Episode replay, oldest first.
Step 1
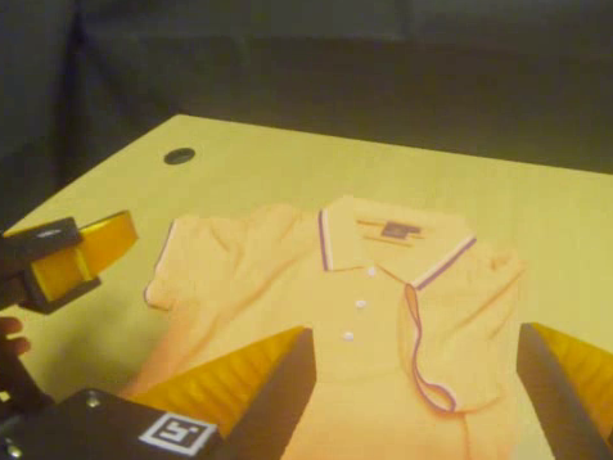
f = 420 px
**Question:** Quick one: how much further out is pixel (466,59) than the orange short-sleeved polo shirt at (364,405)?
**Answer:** 18.3cm

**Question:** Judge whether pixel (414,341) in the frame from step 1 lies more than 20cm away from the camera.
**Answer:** yes

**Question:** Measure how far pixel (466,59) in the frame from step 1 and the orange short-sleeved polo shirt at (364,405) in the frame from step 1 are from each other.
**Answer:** 48.4cm

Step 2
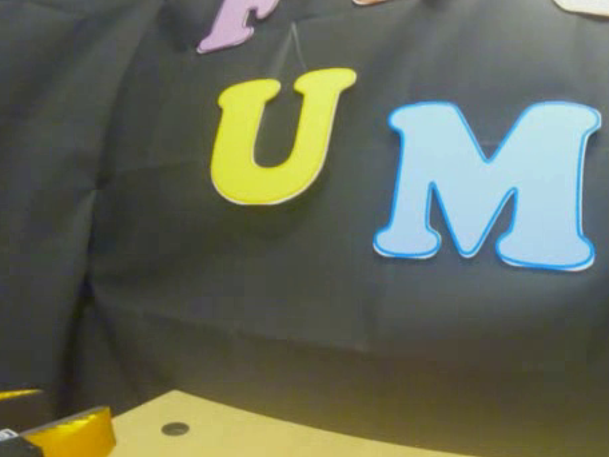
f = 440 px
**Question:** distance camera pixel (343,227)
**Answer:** 72.1cm

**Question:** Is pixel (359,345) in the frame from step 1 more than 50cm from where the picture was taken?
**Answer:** no

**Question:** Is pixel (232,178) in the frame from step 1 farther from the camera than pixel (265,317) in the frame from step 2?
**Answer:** no

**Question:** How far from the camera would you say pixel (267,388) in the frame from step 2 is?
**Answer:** 75.2cm

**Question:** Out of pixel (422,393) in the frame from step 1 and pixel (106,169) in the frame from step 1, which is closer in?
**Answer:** pixel (422,393) in the frame from step 1

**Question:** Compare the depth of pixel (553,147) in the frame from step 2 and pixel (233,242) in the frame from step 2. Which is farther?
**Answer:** pixel (233,242) in the frame from step 2

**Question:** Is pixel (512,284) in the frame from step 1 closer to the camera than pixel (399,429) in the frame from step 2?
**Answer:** yes

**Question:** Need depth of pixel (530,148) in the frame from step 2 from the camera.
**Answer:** 58.3cm

